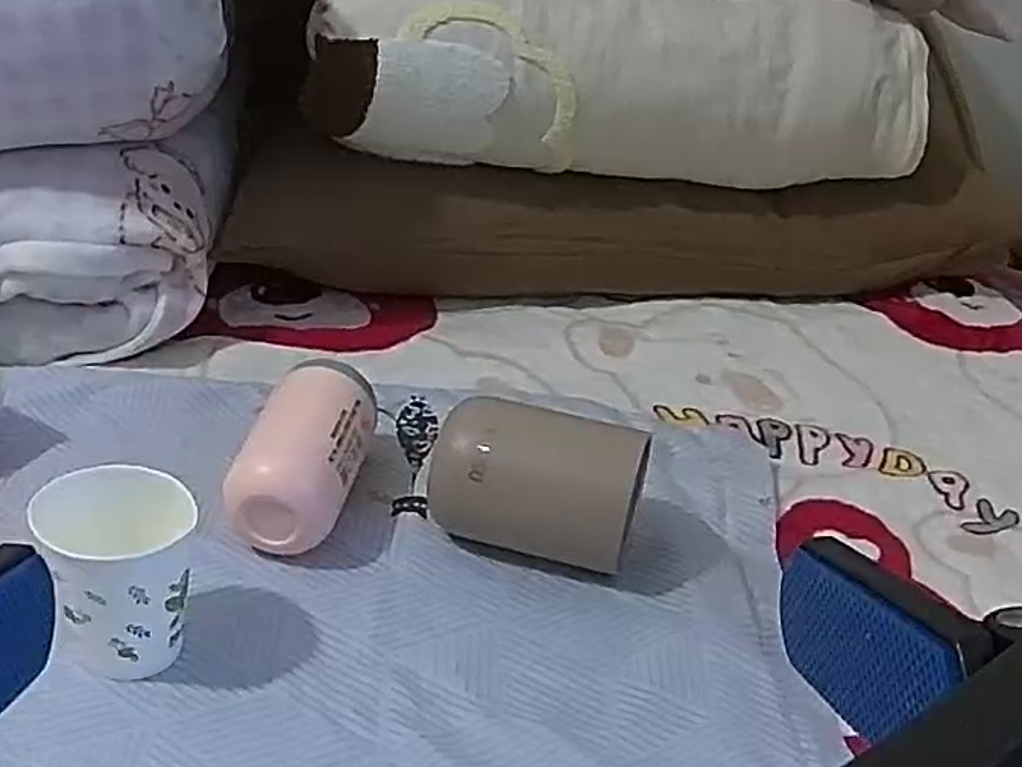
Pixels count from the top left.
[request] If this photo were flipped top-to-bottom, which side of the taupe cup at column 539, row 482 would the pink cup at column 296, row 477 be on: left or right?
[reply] Left.
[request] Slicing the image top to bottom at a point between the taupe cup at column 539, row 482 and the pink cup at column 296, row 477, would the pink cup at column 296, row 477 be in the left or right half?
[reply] Left.
